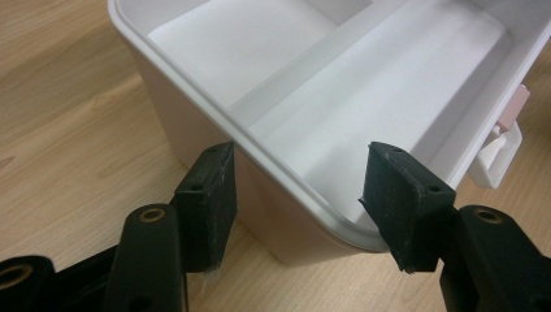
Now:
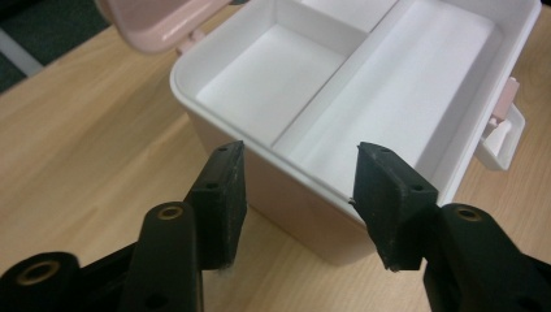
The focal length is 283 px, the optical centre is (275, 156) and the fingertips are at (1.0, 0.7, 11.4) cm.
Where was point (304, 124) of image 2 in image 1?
[276, 94]
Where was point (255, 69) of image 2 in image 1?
[230, 19]
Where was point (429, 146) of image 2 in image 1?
[419, 145]
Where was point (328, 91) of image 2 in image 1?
[313, 62]
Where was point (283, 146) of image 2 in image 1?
[245, 114]
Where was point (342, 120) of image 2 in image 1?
[324, 99]
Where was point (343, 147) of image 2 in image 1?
[320, 131]
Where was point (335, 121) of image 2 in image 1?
[316, 99]
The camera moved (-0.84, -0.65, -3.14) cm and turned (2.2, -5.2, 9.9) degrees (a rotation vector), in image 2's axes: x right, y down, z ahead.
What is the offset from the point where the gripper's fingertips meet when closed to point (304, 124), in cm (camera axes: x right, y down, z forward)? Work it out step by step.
In image 1: (276, 94)
Lens distortion: small
Without the rotation = (276, 94) rotated by (-2.2, 5.2, -9.9) degrees = (292, 104)
Parallax in y = 104 − 124 = -20 px
Pixels from centre = 104 − 156 = -52 px
Depth = (focal length × move down − pixels from centre × move ahead) ÷ parallax = (283 × (-0.65) − (-52) × (-3.14)) ÷ (-20) = (-183.95 − 163.28) ÷ (-20) = -347.23 ÷ (-20) = 17.4 cm
Right of the camera = (x − centre x) × depth ÷ focal length = (304 − 275) × 17.4 ÷ 283 = 1.8 cm
Down from the camera = (y − centre y) × depth ÷ focal length = (124 − 156) × 17.4 ÷ 283 = -2.0 cm
From the fingertips = (right, down, depth) − fingertips = (1.8, -2.0, 17.4) − (1.0, 0.7, 11.4) = (0.8, -2.7, 6.0) cm
Would the fingertips close on that exact spot? no
